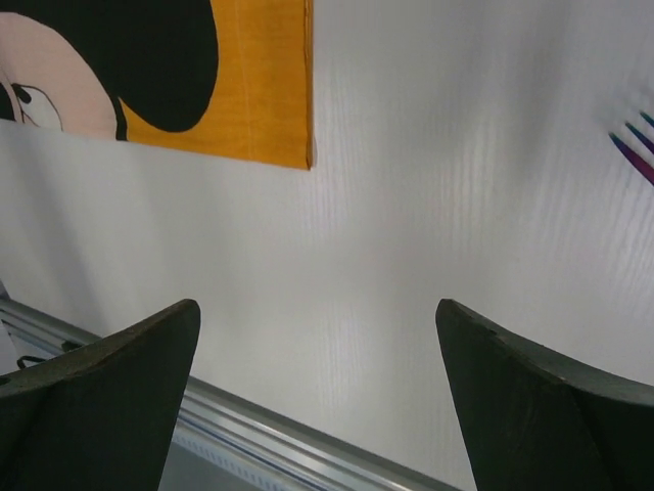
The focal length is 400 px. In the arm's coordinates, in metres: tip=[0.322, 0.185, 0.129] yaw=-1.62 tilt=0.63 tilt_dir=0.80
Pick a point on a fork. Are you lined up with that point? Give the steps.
Fork: pixel (643, 164)
Spot straight below the gripper: (410, 207)
Offset right in the picture ≈ 0.103 m
Offset up in the picture ≈ 0.040 m
Picture right, in the arm's axes = (cos(yaw), sin(yaw)) = (cos(-1.62), sin(-1.62)) = (-0.049, -0.999)
Picture up, in the arm's axes = (-sin(yaw), cos(yaw)) = (0.999, -0.049)
Move = offset right × picture right + offset up × picture up = 0.103 × (-0.049, -0.999) + 0.040 × (0.999, -0.049) = (0.035, -0.105) m
Goal = tip + move = (0.322, 0.185) + (0.035, -0.105) = (0.357, 0.080) m
Distance to move = √(0.035² + (-0.105)²) = 0.111 m
Lined up (within 0.02 m)? 0.111 ≥ 0.02, so no
